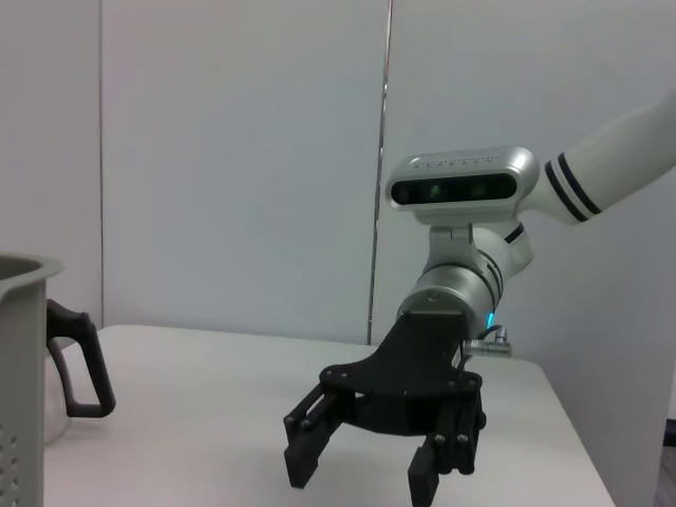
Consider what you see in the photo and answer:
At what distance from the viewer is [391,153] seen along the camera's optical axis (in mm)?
870

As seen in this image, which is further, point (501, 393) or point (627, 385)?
point (627, 385)

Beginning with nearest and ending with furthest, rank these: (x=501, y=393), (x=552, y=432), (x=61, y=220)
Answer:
(x=552, y=432), (x=501, y=393), (x=61, y=220)

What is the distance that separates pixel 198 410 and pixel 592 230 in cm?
53.6

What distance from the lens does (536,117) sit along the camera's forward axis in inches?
32.79

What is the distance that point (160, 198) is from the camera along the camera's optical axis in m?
0.920

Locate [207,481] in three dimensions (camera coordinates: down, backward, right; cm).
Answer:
(17.4, -50.5, -9.7)

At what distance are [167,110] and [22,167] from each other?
0.232 metres

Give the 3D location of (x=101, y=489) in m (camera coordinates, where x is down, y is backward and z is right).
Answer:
(0.174, -0.487, -0.172)

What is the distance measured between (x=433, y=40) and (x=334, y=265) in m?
0.327

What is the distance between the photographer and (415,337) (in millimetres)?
430

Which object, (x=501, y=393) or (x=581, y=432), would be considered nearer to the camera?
(x=501, y=393)

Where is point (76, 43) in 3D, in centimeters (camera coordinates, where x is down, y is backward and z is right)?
(-27.3, -82.8, -32.5)

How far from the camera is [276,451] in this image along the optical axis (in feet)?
1.836

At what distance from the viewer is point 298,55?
0.868m

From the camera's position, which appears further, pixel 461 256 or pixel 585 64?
pixel 585 64

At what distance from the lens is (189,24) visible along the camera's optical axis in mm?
876

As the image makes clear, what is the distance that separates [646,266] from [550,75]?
0.894 ft

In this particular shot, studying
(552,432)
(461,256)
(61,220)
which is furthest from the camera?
(61,220)

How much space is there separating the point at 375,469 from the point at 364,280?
0.399 metres

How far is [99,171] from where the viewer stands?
924 millimetres

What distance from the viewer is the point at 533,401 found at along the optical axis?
70.8 centimetres

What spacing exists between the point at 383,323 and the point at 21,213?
0.483m
